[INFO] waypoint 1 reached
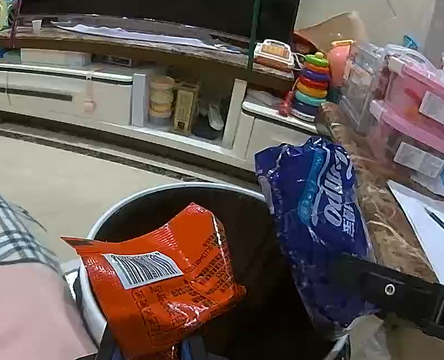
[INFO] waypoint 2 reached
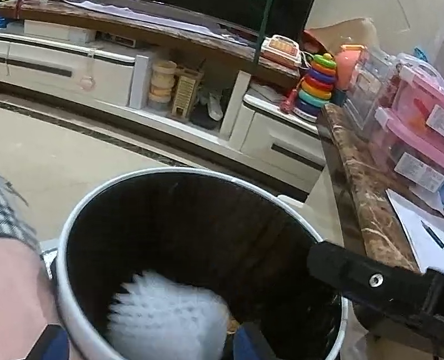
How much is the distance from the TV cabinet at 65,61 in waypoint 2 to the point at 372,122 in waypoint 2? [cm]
108 centimetres.
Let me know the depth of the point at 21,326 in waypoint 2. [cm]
15 centimetres.
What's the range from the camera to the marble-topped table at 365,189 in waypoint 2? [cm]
52 centimetres.
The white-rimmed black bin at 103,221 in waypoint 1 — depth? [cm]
24 centimetres.
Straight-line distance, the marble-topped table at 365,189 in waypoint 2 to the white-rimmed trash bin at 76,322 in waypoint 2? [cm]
48 centimetres.
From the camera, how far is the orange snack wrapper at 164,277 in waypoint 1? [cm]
10 centimetres.
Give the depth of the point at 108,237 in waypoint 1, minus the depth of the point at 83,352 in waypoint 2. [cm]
9 centimetres.
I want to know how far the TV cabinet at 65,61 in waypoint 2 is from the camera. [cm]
117 centimetres.
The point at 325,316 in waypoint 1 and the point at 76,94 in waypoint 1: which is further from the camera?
The point at 76,94 in waypoint 1.
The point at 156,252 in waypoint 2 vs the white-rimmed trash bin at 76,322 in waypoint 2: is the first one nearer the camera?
No.
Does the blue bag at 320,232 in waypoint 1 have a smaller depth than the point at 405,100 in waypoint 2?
Yes.
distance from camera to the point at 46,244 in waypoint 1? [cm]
27 centimetres.
